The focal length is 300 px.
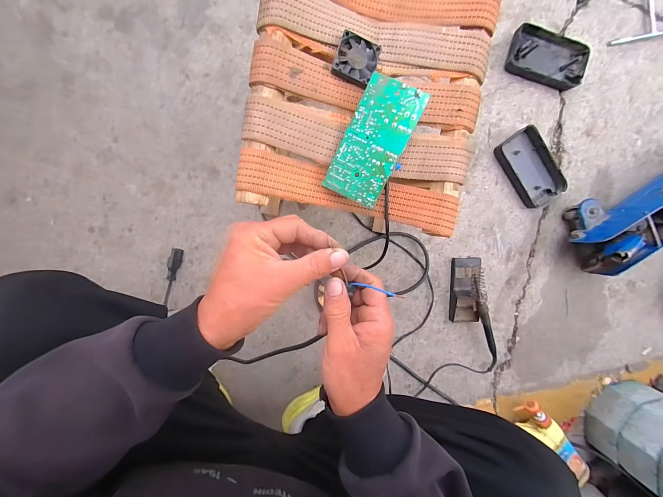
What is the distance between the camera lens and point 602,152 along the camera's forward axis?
26.60 inches

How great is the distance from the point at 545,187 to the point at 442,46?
47.0cm

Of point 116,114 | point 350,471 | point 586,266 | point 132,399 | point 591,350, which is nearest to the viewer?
point 132,399

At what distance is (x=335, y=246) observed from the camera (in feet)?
0.859

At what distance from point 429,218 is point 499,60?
513 mm

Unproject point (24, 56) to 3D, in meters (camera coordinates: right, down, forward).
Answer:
(-0.565, -0.354, 0.546)

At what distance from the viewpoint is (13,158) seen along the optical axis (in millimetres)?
559

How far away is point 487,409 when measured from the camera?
709 mm

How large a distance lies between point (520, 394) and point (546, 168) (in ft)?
1.781

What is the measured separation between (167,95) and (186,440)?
1.957 ft

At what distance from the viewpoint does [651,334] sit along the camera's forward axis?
757mm

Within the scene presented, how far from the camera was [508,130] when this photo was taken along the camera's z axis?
2.137 feet

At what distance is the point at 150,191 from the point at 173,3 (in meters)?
0.363

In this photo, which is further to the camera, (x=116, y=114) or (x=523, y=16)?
(x=523, y=16)

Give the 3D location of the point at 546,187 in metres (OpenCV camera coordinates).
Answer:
(0.481, -0.137, 0.662)

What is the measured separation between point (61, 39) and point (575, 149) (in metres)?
1.079

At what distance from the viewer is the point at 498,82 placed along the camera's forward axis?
0.648m

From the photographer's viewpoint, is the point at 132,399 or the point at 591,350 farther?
the point at 591,350

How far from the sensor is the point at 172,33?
1.886ft

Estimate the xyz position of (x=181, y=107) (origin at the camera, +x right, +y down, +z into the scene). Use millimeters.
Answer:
(-296, -279, 586)

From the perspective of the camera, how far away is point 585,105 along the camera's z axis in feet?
2.177

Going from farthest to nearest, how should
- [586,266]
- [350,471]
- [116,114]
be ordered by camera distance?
[586,266] → [116,114] → [350,471]
